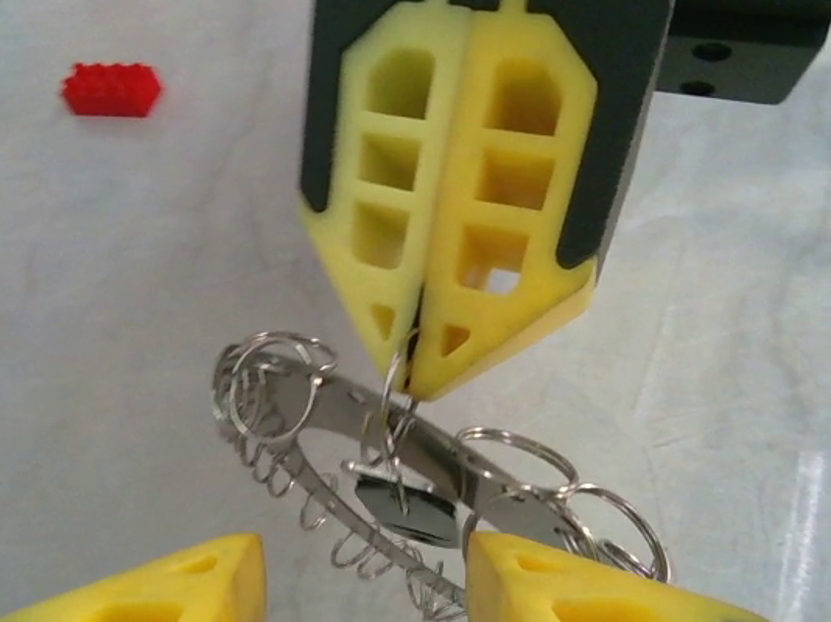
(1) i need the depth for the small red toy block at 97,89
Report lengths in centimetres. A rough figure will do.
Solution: That's 43 cm.
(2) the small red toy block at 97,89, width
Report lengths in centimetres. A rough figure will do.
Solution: 3 cm
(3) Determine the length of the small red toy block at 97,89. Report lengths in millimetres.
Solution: I'd put the small red toy block at 97,89 at 69 mm.
